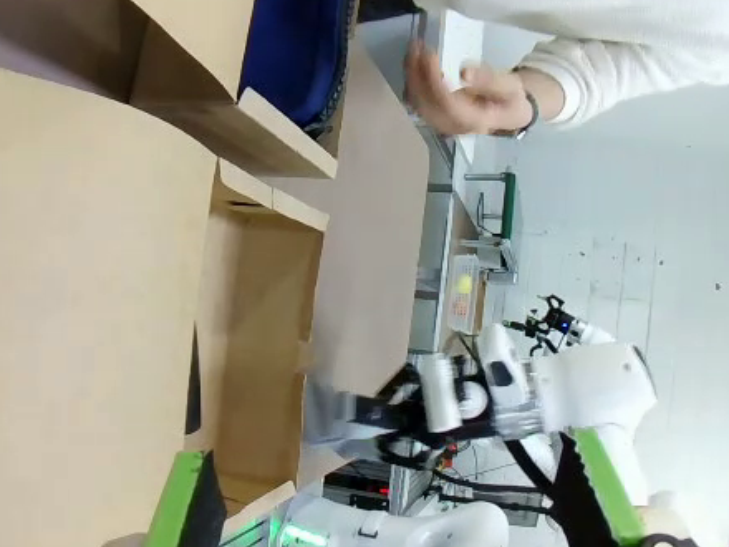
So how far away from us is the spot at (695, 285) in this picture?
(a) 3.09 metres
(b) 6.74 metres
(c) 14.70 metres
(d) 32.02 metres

(a) 3.09 metres

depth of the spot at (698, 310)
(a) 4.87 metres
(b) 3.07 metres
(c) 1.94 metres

(b) 3.07 metres

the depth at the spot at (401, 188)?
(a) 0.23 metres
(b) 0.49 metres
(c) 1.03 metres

(c) 1.03 metres

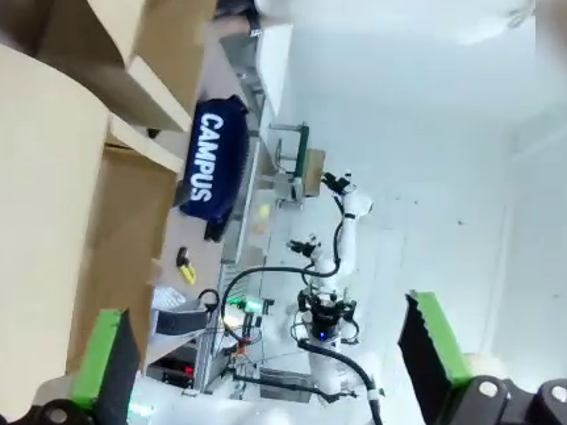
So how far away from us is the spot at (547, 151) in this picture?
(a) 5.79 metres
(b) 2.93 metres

(b) 2.93 metres

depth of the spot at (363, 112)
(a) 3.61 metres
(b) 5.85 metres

(a) 3.61 metres

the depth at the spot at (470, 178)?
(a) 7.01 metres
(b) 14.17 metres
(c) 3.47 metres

(c) 3.47 metres

